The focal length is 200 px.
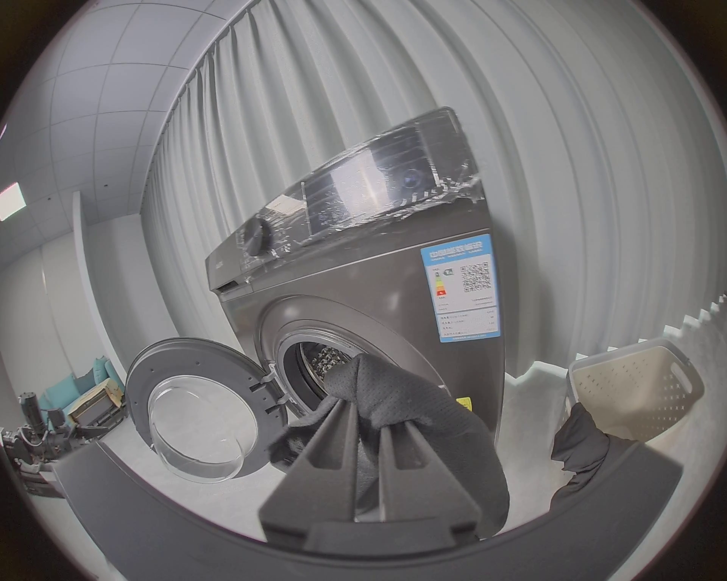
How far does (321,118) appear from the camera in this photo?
68.6cm

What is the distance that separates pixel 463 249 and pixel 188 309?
9.664 feet

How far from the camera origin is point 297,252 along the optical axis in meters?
0.26

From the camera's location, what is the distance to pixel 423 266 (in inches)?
7.74

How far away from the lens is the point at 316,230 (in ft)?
0.75

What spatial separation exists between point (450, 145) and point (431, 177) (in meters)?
0.04

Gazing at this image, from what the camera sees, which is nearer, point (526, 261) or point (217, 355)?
point (217, 355)

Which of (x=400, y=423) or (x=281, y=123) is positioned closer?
(x=400, y=423)

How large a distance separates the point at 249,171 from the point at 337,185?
1.06 m

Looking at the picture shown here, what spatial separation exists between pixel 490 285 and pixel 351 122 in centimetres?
82.7

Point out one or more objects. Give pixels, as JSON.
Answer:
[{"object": "laundry basket", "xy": [636, 386]}]

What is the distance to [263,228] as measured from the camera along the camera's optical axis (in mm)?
267

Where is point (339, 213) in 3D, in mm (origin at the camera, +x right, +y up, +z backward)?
(-28, 84, -209)

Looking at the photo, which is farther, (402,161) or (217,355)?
(217,355)

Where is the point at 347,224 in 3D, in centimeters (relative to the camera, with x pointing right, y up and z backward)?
(-1.8, 7.0, -20.6)

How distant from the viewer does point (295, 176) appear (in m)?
0.82

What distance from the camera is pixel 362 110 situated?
1.958ft

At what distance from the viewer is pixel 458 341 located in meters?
0.21
